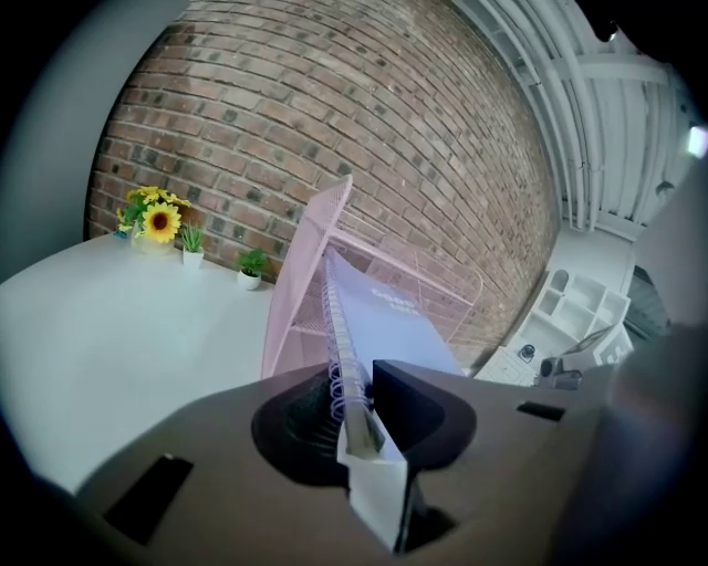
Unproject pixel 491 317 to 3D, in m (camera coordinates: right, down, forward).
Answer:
(1.164, 0.320, 1.185)

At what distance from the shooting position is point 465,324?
1027 mm

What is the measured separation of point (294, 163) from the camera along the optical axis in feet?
1.251

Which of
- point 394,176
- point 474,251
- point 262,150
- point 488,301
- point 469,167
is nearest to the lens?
point 262,150

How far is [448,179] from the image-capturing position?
1.784 feet

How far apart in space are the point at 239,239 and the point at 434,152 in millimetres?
706

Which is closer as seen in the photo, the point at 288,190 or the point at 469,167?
the point at 288,190

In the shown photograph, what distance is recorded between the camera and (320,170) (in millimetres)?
411

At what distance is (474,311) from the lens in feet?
3.283

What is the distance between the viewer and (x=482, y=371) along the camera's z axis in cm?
135.1

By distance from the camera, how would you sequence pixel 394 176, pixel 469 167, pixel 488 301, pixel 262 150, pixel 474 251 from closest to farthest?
pixel 262 150 → pixel 394 176 → pixel 469 167 → pixel 474 251 → pixel 488 301

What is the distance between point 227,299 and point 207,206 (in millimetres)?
272

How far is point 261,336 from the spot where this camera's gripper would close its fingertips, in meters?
0.266

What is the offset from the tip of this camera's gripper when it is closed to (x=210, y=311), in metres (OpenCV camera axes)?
(-0.292, 0.007, 0.155)

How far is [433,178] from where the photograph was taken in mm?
524

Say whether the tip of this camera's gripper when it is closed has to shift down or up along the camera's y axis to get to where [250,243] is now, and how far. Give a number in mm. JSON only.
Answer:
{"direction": "up", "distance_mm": 160}

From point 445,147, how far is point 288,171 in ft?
1.854

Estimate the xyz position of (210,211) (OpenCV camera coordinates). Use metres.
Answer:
(-0.397, -0.189, 0.354)

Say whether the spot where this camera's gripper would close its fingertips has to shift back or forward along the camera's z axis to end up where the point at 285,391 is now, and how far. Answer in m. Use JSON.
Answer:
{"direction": "back", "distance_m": 0.051}

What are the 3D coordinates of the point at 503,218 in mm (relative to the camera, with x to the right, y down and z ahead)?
(860, -363, 750)

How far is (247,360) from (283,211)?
0.380 metres

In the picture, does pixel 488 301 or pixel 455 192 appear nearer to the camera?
pixel 455 192

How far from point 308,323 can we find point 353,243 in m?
0.078

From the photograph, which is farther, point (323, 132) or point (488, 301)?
point (488, 301)

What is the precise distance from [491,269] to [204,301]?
132.5 centimetres

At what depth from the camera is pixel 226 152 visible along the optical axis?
1.003 feet

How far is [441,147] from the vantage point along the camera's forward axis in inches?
18.92
